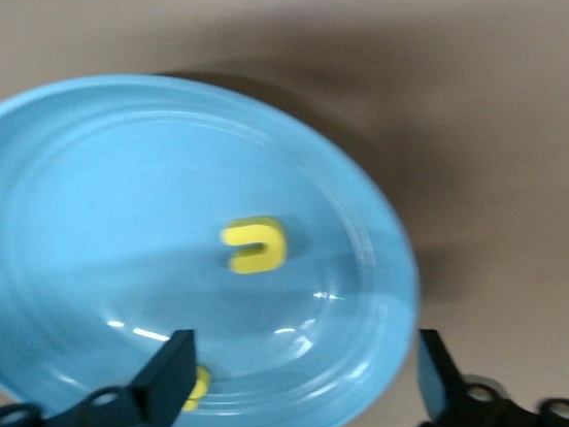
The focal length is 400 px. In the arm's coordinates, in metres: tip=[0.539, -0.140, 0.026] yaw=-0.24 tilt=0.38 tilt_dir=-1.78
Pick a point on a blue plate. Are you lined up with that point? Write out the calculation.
Blue plate: at (93, 174)
Spot straight below the gripper: (310, 294)
Gap right in the image ≈ -0.085 m
Gap up in the image ≈ 0.064 m
Image right, in the arm's axes = (cos(yaw), sin(yaw)) = (cos(-0.24), sin(-0.24)) = (0.971, -0.238)
Image up, in the arm's axes = (-sin(yaw), cos(yaw)) = (0.238, 0.971)
Move = gap right × image right + gap up × image up = -0.085 × (0.971, -0.238) + 0.064 × (0.238, 0.971) = (-0.067, 0.082) m
Target = tip + move = (0.539, -0.140) + (-0.067, 0.082) = (0.472, -0.058) m
Distance to move = √((-0.067)² + 0.082²) = 0.106 m
Lined up (within 0.02 m)? 0.106 ≥ 0.02, so no
